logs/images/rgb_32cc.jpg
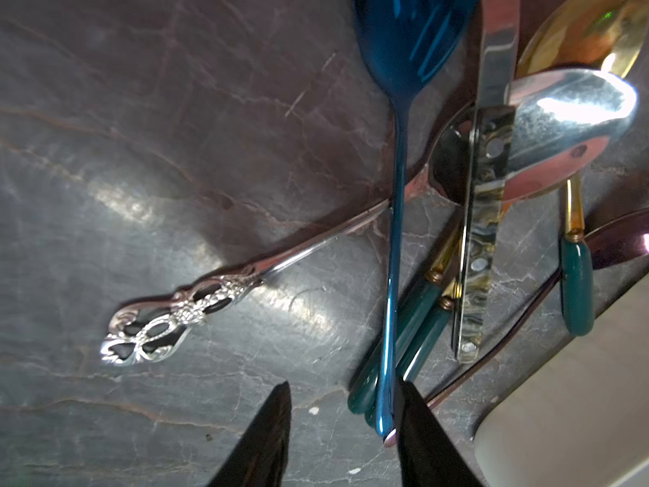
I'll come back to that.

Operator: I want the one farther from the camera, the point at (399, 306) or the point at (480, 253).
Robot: the point at (399, 306)
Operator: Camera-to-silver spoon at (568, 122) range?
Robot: around 0.087 meters
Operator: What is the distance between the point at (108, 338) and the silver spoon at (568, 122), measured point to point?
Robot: around 0.184 meters
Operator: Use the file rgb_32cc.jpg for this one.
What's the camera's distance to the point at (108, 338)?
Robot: around 0.112 meters
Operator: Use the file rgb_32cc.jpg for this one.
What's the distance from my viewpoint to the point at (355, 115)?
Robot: around 0.095 meters
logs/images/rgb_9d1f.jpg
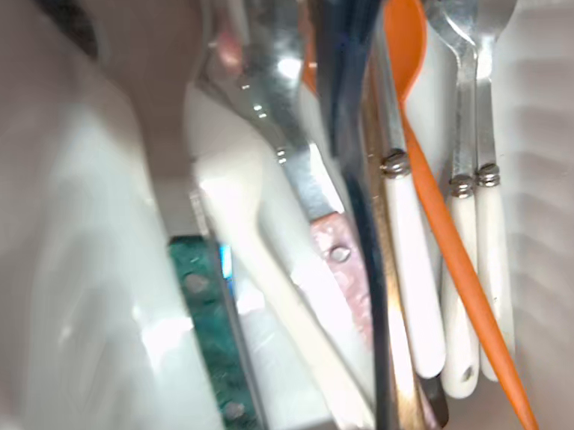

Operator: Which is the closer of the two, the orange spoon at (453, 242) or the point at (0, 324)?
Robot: the point at (0, 324)
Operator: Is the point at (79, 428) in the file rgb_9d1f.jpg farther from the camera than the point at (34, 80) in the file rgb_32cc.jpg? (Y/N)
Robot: Y
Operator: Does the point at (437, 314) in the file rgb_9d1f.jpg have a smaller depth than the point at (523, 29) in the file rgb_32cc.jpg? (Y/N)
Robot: N
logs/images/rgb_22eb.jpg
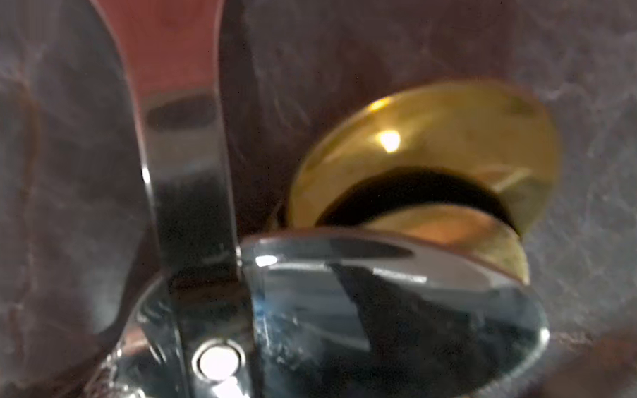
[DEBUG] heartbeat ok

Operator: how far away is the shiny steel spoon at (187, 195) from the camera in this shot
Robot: around 0.061 meters
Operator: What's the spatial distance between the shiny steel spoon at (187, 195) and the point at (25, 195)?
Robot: around 0.027 meters
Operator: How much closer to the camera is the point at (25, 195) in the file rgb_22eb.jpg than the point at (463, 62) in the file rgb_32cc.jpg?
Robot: 0.030 meters
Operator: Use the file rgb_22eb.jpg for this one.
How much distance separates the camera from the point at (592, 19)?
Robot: around 0.096 meters
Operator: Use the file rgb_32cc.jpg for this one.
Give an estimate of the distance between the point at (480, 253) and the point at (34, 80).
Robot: around 0.153 meters
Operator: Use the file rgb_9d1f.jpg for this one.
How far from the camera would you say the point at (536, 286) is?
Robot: around 0.178 meters
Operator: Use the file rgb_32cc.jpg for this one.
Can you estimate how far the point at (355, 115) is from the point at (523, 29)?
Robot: around 0.068 meters
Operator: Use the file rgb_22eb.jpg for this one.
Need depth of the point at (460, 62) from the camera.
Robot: around 0.088 meters
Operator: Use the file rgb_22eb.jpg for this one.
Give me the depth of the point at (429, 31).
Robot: around 0.083 meters
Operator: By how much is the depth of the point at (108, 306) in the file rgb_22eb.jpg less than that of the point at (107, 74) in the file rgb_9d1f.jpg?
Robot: 0.060 meters
